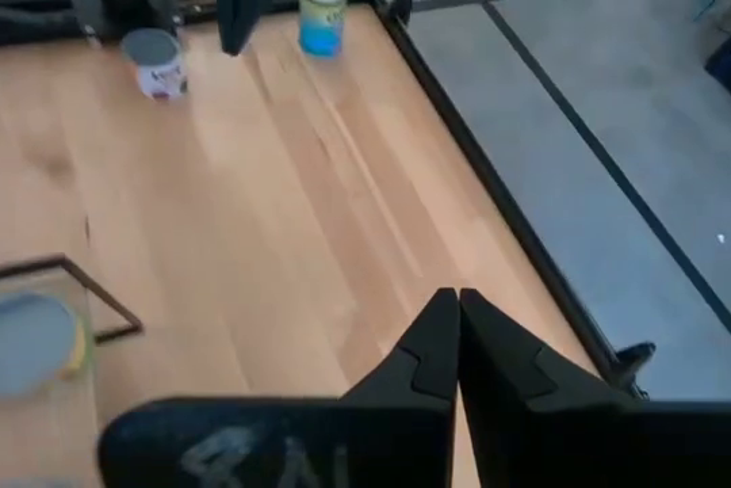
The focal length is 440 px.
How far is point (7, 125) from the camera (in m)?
0.51
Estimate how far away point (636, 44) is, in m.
2.54
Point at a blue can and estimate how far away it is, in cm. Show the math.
Position in the image: (328, 41)
Edge pixels: (301, 28), (343, 28)
Span in the image = 343 − 301 = 42 px
Real span ≈ 6.1 cm
Distance from the camera = focal length × real span / span in the image = 440 × 6.1 / 42 = 63.9 cm
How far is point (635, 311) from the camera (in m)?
1.70
